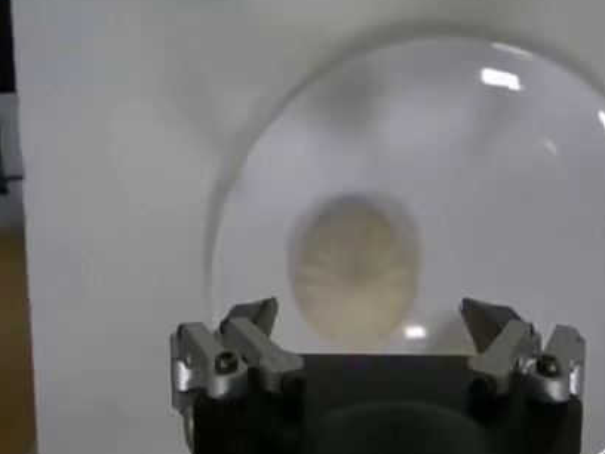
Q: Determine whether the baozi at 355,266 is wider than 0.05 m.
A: yes
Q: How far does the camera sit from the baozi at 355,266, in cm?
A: 31.9 cm
